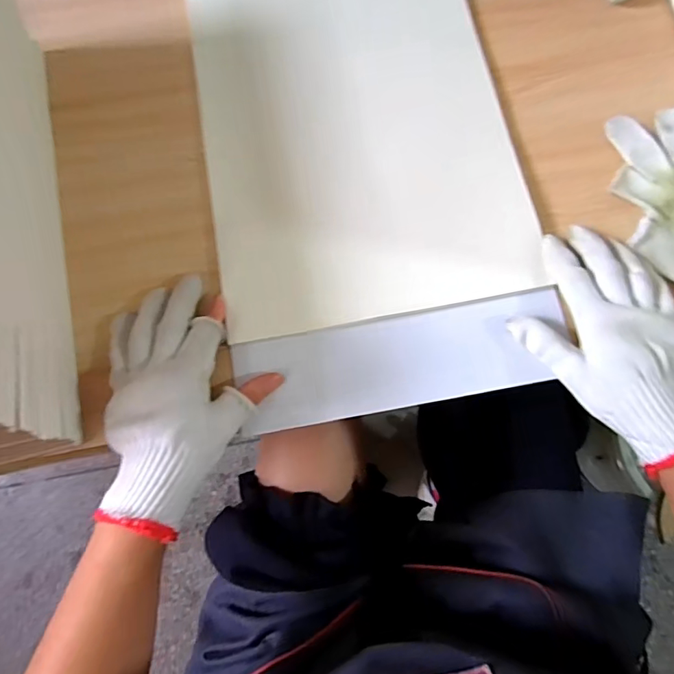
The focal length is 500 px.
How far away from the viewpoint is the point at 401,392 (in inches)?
16.15

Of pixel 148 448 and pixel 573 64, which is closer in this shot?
pixel 148 448

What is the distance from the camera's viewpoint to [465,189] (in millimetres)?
419

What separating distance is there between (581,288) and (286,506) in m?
0.319

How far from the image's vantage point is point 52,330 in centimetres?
37.1

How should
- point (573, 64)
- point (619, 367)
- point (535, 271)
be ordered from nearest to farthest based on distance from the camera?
point (619, 367) → point (535, 271) → point (573, 64)

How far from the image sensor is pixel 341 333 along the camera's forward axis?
1.357 ft

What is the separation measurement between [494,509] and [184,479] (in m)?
0.295

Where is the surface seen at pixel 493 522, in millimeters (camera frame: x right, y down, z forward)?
(147, 172, 467)

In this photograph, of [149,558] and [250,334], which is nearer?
[149,558]

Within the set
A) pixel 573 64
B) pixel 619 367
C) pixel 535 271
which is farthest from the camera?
pixel 573 64

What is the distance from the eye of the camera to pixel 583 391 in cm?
34.7

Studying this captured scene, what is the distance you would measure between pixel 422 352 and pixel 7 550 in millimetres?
1198

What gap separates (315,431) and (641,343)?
31.2cm

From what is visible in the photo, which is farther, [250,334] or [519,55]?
[519,55]

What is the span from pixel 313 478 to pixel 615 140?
0.417 metres

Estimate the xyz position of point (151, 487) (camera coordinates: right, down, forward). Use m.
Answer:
(-0.116, 0.094, 0.326)

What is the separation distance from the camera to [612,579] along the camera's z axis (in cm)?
44.7

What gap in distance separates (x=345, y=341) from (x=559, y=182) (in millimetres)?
230

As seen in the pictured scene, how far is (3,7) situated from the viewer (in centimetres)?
39.7

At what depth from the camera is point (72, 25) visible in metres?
0.520

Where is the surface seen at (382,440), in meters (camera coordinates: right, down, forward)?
(0.087, 0.191, 0.940)

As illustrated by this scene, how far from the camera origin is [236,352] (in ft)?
1.297
